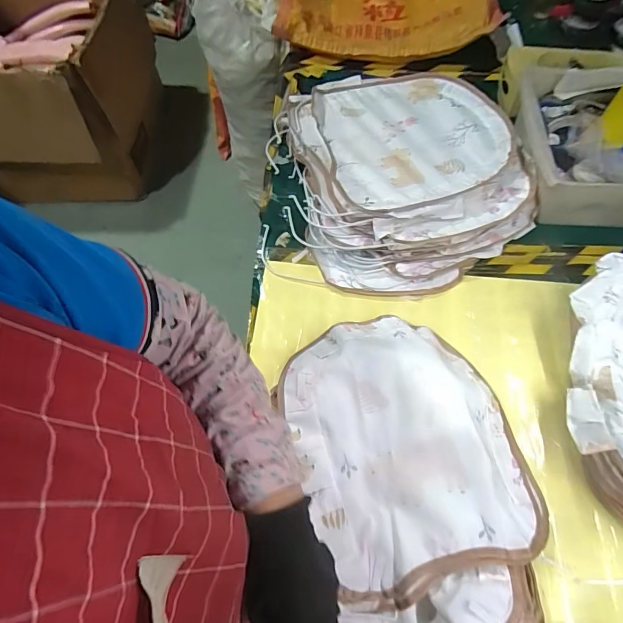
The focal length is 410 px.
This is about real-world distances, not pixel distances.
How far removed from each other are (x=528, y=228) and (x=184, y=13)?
226.1 centimetres

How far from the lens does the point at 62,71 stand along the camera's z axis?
4.376ft

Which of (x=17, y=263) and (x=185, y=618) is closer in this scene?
(x=17, y=263)

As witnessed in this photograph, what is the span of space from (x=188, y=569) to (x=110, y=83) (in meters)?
1.858

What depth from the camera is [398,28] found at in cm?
116.0

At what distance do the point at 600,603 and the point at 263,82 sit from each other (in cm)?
140.9

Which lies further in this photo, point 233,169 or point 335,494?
point 233,169

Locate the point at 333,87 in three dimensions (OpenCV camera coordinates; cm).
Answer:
(5.1, -48.3, 91.3)

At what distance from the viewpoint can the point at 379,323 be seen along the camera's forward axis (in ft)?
2.178

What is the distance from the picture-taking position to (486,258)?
0.756 m

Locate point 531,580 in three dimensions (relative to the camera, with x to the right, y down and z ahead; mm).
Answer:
(291, 355, 511)

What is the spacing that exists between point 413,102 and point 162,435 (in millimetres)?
867

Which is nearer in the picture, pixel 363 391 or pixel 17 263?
pixel 17 263

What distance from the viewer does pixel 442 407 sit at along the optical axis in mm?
561

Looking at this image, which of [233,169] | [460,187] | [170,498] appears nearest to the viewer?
[170,498]

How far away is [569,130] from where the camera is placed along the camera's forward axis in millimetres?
822

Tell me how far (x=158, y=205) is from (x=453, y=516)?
166.7cm

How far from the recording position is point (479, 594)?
464 millimetres

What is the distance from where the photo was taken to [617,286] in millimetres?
621

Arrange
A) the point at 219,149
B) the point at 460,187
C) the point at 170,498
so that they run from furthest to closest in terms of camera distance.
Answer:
the point at 219,149, the point at 460,187, the point at 170,498

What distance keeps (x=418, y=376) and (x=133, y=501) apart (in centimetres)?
43.0

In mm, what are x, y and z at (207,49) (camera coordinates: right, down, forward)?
(-299, -763, 1258)

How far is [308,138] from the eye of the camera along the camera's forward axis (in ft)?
2.798
